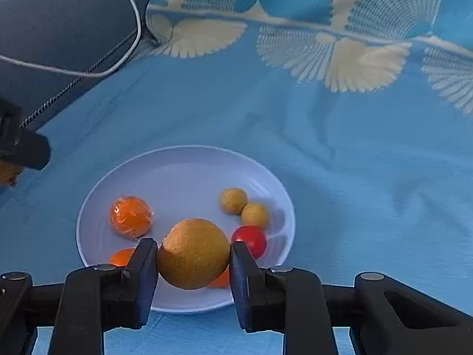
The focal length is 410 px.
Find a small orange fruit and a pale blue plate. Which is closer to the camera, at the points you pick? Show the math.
Small orange fruit: at (129, 212), depth ≈ 36.1 cm
Pale blue plate: at (181, 183), depth ≈ 41.9 cm
Compare the depths: 36.1 < 41.9
Answer: small orange fruit
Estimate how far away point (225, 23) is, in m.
0.696
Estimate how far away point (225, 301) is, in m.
0.300
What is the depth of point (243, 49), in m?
0.647
